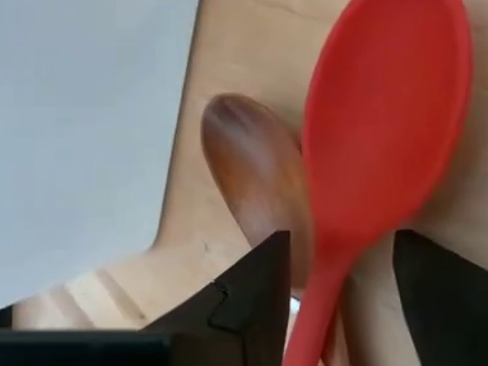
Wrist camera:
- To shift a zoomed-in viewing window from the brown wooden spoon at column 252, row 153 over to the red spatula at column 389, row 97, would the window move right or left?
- right
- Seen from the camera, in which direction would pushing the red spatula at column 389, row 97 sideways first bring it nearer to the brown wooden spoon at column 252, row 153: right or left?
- left
